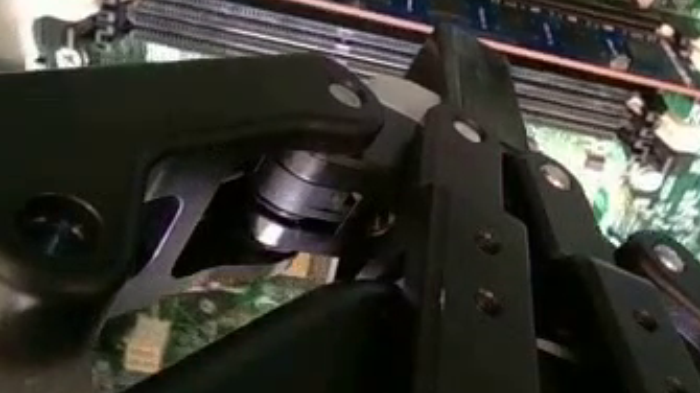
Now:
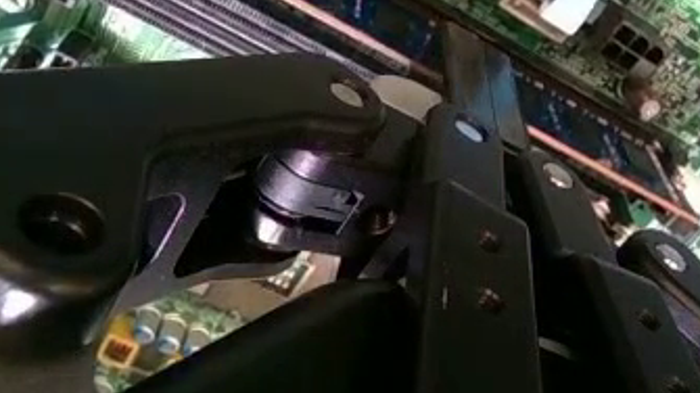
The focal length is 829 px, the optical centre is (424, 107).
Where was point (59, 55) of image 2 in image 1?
hidden
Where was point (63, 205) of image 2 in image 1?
on the gripper
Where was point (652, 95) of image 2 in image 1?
out of view
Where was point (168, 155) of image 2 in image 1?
on the gripper
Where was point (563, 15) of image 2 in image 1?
out of view
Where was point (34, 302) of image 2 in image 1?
on the gripper
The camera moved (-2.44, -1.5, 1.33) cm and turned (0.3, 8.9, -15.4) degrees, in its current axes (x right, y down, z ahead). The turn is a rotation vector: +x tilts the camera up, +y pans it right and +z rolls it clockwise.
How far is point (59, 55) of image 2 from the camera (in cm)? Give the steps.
In image 1: hidden, so can't triangulate
Depth ≈ 18.4 cm
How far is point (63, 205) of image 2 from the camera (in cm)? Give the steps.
In image 1: it moves with the camera, so can't triangulate
Depth ≈ 7.2 cm
